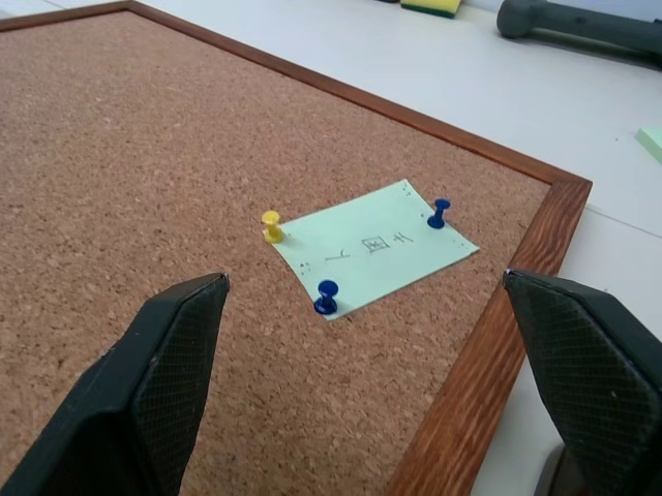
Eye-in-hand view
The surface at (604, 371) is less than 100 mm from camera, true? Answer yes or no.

yes

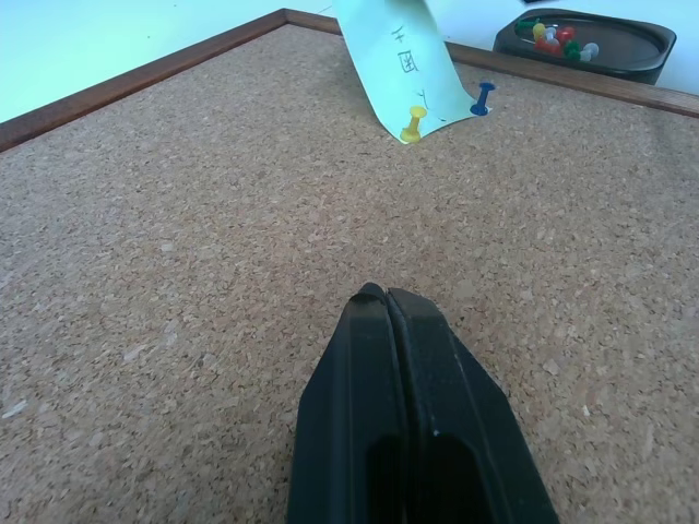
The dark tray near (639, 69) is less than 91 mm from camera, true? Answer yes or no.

no

